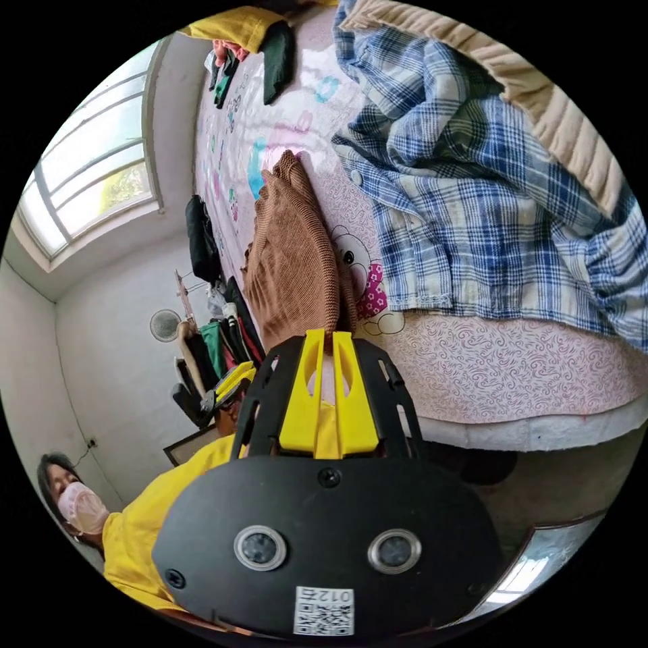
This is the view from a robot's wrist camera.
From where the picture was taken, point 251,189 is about 333 mm away.
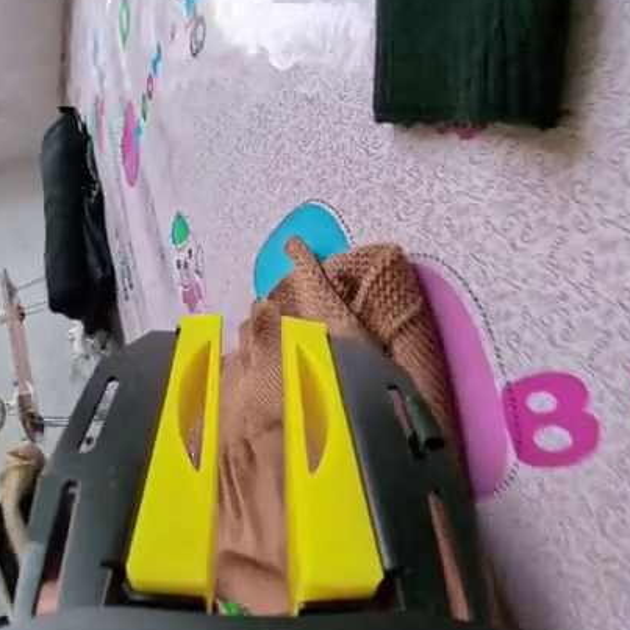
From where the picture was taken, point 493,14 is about 120 mm away.
